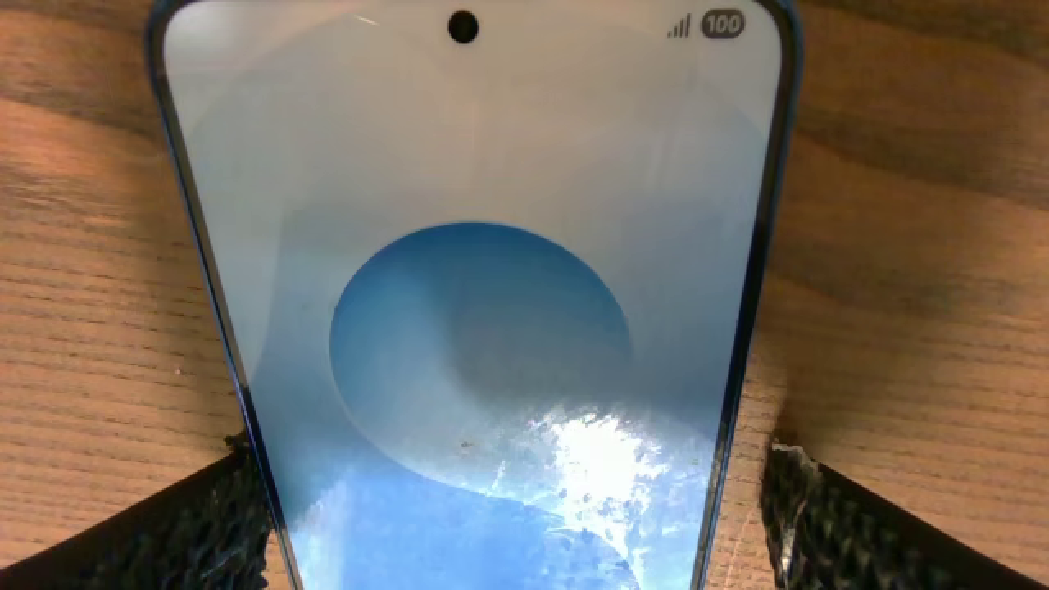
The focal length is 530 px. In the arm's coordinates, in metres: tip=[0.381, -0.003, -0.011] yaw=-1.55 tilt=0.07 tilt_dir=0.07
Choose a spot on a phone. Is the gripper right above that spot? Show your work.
Phone: at (479, 169)
Going straight down, the gripper lands at: (523, 483)
Offset right in the image ≈ -0.006 m
Offset up in the image ≈ 0.057 m
Image right, in the arm's axes = (cos(yaw), sin(yaw)) = (cos(-1.55), sin(-1.55)) = (0.021, -1.000)
Image up, in the arm's axes = (-sin(yaw), cos(yaw)) = (1.000, 0.021)
Move = offset right × image right + offset up × image up = -0.006 × (0.021, -1.000) + 0.057 × (1.000, 0.021) = (0.057, 0.007) m
New position = tip + move = (0.381, -0.003) + (0.057, 0.007) = (0.438, 0.004) m
Distance to move = √(0.057² + 0.007²) = 0.057 m
Lined up (within 0.02 m)? 0.057 ≥ 0.02, so no
